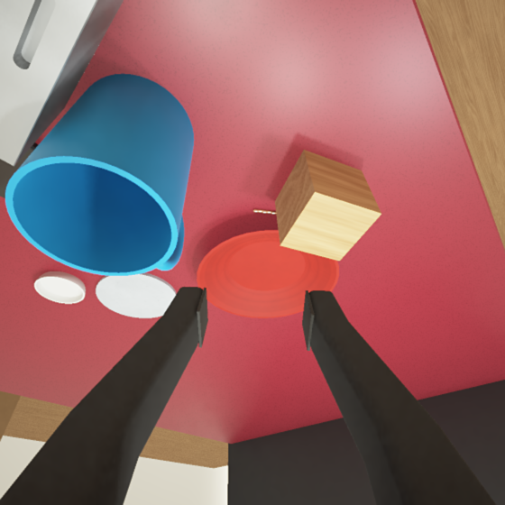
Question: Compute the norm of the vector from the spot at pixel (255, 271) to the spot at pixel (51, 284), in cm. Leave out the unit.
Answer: 24.8

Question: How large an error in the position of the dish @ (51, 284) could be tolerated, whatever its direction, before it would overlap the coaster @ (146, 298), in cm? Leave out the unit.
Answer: 1.2

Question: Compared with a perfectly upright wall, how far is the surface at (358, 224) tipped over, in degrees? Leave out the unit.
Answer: 90

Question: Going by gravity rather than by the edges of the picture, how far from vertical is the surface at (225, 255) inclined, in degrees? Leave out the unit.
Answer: 61

